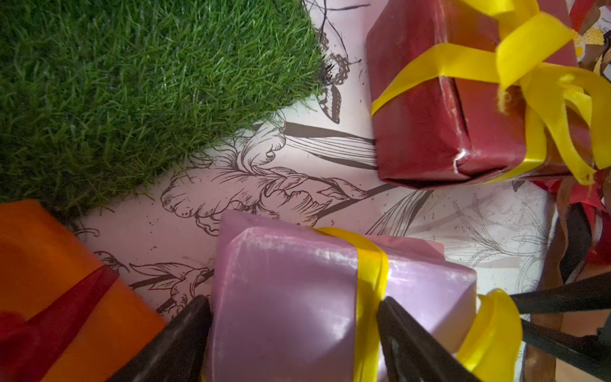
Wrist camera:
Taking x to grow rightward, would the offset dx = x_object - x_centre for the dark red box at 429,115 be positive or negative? Positive
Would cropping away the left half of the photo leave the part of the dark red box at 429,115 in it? Yes
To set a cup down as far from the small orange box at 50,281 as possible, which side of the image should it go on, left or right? Right
